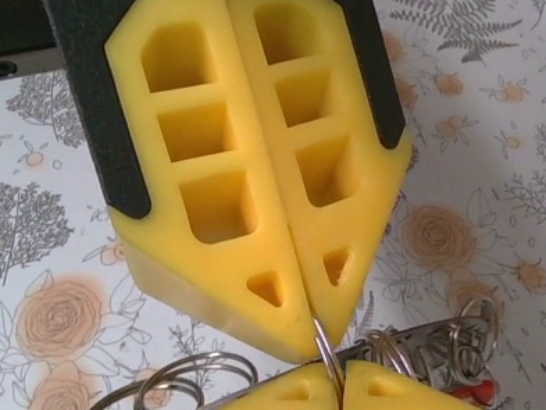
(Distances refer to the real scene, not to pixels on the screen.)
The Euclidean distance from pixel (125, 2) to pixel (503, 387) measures 24.3 centimeters.
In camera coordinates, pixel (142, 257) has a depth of 8.3 centimeters.
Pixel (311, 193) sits 9.9 centimeters from the camera.
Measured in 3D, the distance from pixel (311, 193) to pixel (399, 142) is 1.8 centimeters.
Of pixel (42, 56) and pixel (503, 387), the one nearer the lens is pixel (42, 56).
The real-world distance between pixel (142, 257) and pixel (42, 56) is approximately 7.2 centimeters.
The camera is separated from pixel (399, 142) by 9.2 centimeters.
